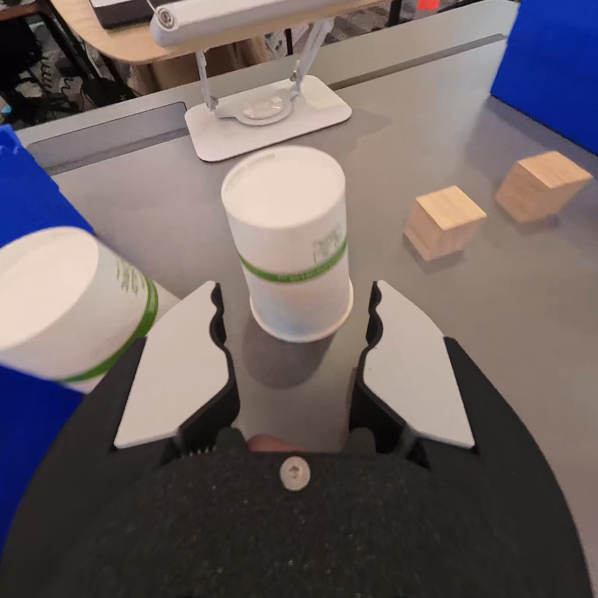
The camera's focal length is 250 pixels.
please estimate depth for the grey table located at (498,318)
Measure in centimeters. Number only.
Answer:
19.3
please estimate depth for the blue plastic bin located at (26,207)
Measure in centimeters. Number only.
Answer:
19.0
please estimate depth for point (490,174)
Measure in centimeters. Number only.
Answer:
27.1
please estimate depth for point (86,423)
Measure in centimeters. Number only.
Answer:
6.1
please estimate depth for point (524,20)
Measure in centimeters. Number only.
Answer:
27.8
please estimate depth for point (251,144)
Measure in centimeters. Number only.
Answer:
33.5
